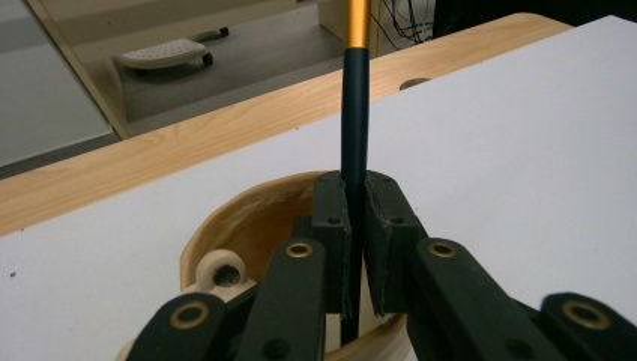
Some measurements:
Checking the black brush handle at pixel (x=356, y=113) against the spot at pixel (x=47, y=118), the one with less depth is the black brush handle at pixel (x=356, y=113).
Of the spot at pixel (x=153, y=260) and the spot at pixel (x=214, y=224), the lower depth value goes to the spot at pixel (x=214, y=224).
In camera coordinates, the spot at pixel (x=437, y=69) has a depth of 355 mm.
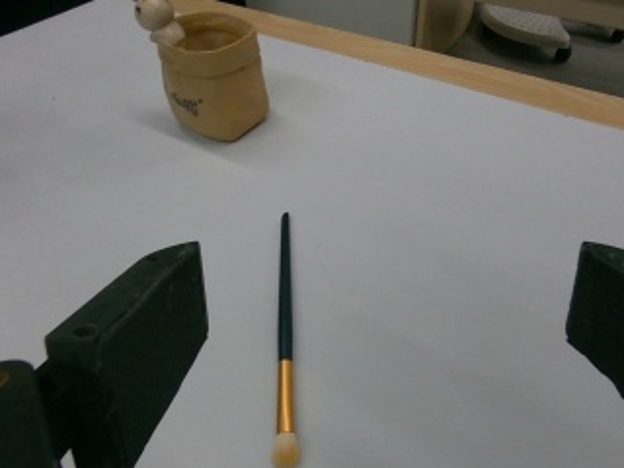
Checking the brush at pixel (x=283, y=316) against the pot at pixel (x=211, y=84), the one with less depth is the brush.
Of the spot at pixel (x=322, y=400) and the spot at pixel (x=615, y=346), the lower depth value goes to the spot at pixel (x=615, y=346).
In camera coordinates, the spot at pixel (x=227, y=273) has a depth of 262 mm.
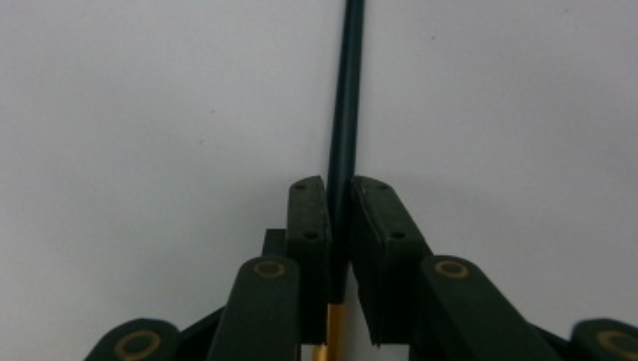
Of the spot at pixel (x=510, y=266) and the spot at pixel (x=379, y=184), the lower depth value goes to the spot at pixel (x=379, y=184).
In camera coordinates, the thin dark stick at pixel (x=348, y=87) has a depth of 113 mm.
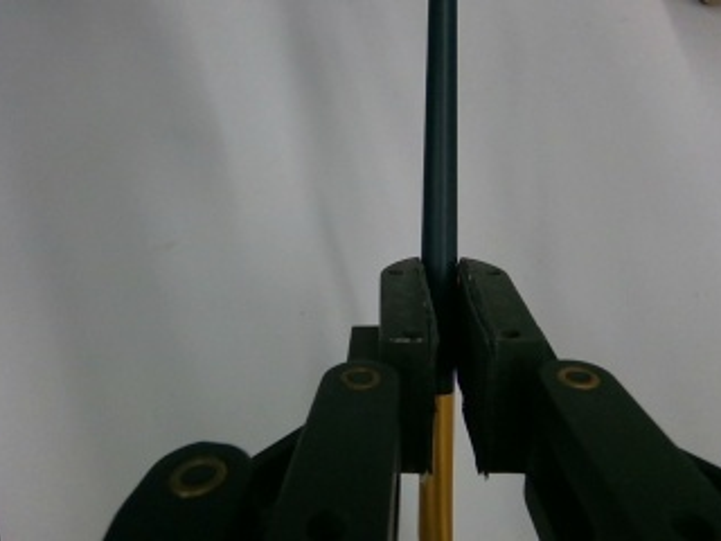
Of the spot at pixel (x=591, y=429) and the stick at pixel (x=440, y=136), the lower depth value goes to the spot at pixel (x=591, y=429).
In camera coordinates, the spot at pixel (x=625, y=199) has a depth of 194 mm.
